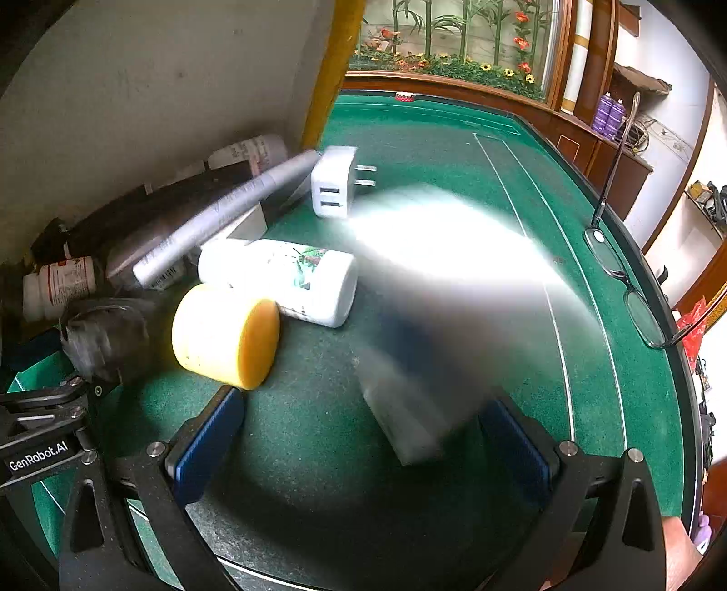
> Say the depth of the spot at pixel 392,115. Tell me briefly.
0.349 m from the camera.
> the spot at pixel 514,415 further from lens than the spot at pixel 476,135
No.
> Give me the depth of the spot at pixel 221,525. Tell me briefly.
Roughly 0.076 m from the viewpoint.
> If I drew a straight line from the spot at pixel 476,135 to the spot at pixel 514,415, how long would it be? Tell me briefly.
Looks like 0.379 m.
> Depth estimate for the spot at pixel 238,376, please. Answer in a sentence.
It's 0.098 m away.
> What's the camera depth reading for the spot at pixel 301,454? Tell me briefly.
0.098 m, roughly.
> does the camera sit more than 0.1 m from the spot at pixel 278,198
Yes.
